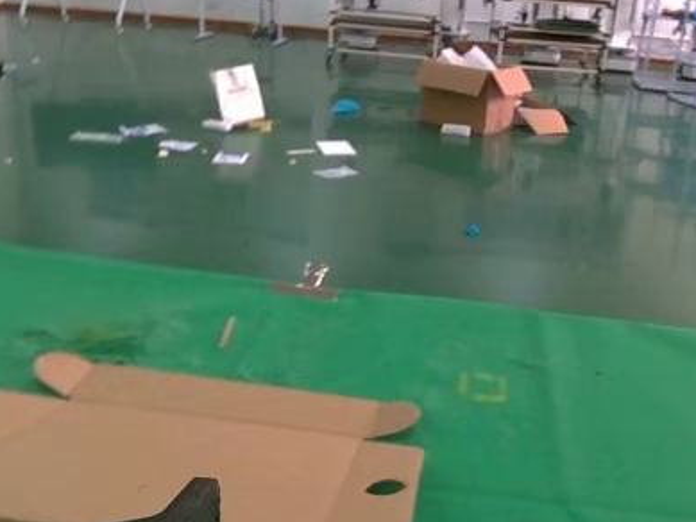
(1) Work out how far pixel column 81, row 24 is from the camera's viewpoint. I need it in meters.
Solution: ~7.29 meters
(2) Say whether pixel column 530, row 149 is located less than 10 meters from the camera that shot this. Yes or no?
Solution: yes
(3) I want the depth gap: how far behind pixel column 498, row 317 is pixel column 6, row 67? I need it in meters.
Solution: ~4.73 meters
